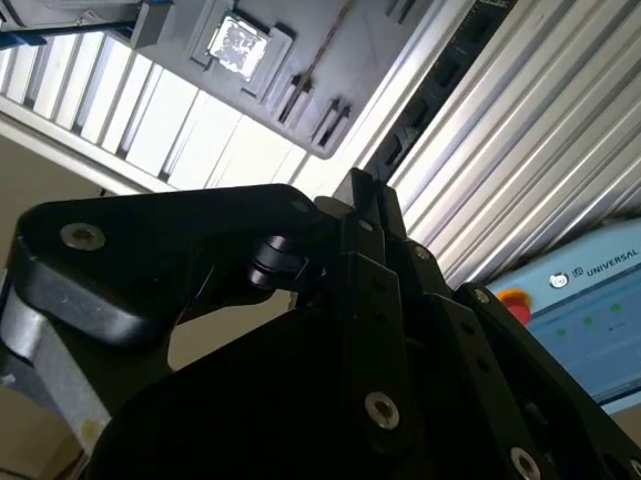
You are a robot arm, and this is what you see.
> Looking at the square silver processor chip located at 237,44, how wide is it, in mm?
About 36 millimeters, judging by the image.
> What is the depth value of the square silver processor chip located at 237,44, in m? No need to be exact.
0.32 meters or so.
